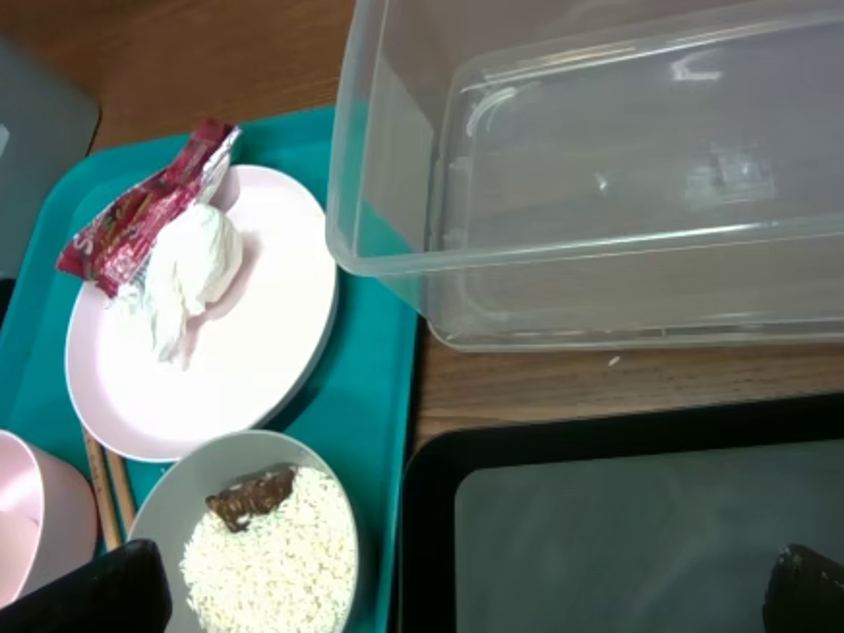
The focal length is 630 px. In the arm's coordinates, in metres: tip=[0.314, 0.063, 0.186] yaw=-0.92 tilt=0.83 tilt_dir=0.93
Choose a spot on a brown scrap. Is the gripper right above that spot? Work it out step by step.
Brown scrap: at (244, 498)
Spot straight below the gripper: (594, 581)
Offset right in the picture: about -0.158 m
Offset up in the picture: about 0.036 m
Picture right, in the arm's axes = (cos(yaw), sin(yaw)) = (cos(-0.92), sin(-0.92)) = (0.606, -0.796)
Picture up, in the arm's axes = (-sin(yaw), cos(yaw)) = (0.796, 0.606)
Move = offset right * picture right + offset up * picture up = -0.158 * (0.606, -0.796) + 0.036 * (0.796, 0.606) = (-0.067, 0.148) m
Goal = tip + move = (0.314, 0.063) + (-0.067, 0.148) = (0.247, 0.211) m
Distance to move = sqrt((-0.067)^2 + 0.148^2) = 0.162 m
Lined up (within 0.02 m)? 0.162 >= 0.02, so no
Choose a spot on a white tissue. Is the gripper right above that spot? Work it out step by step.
White tissue: at (190, 262)
Spot straight below the gripper: (594, 581)
Offset right in the picture: about -0.209 m
Offset up in the picture: about 0.167 m
Picture right, in the arm's axes = (cos(yaw), sin(yaw)) = (cos(-0.92), sin(-0.92)) = (0.606, -0.796)
Picture up, in the arm's axes = (-sin(yaw), cos(yaw)) = (0.796, 0.606)
Move = offset right * picture right + offset up * picture up = -0.209 * (0.606, -0.796) + 0.167 * (0.796, 0.606) = (0.006, 0.268) m
Goal = tip + move = (0.314, 0.063) + (0.006, 0.268) = (0.320, 0.331) m
Distance to move = sqrt(0.006^2 + 0.268^2) = 0.268 m
Lined up (within 0.02 m)? 0.268 >= 0.02, so no
